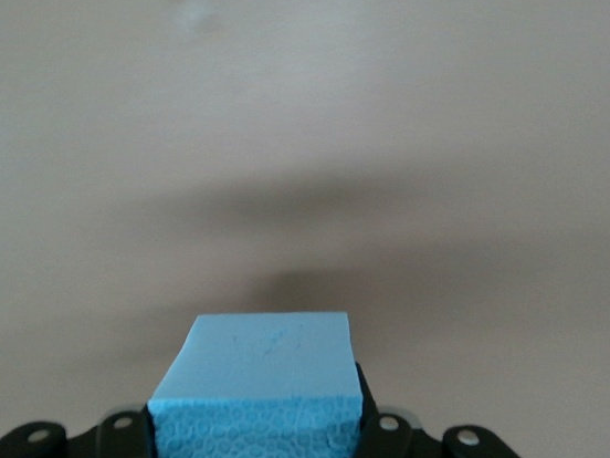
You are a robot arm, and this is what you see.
[INFO] the point at (447, 86) depth (from camera) (centimetres): 23.2
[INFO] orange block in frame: False.
[INFO] camera-to-blue block at (258, 375) distance (centimetres): 12.6
